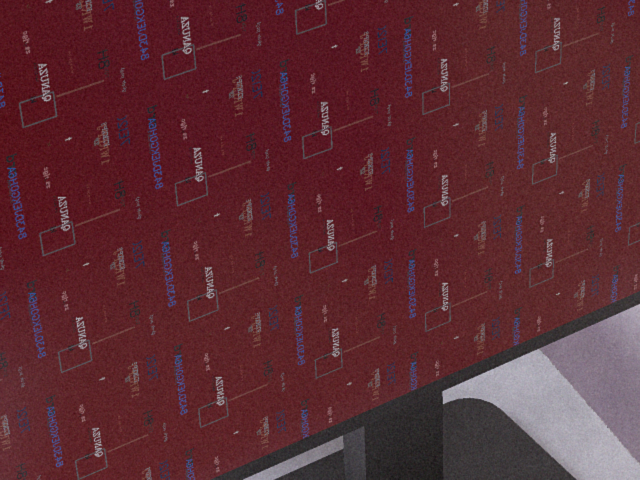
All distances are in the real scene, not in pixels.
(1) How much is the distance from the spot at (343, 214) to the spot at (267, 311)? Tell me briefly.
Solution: About 6.5 cm.
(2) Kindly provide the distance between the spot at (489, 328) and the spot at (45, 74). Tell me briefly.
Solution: It's about 35.8 cm.
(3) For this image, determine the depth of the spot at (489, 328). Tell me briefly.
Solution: It's about 112.7 cm away.
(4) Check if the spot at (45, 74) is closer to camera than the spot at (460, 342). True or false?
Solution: True
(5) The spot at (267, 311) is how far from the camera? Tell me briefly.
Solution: Maybe 102.5 cm.
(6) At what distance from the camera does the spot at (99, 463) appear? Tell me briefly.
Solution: Maybe 101.5 cm.
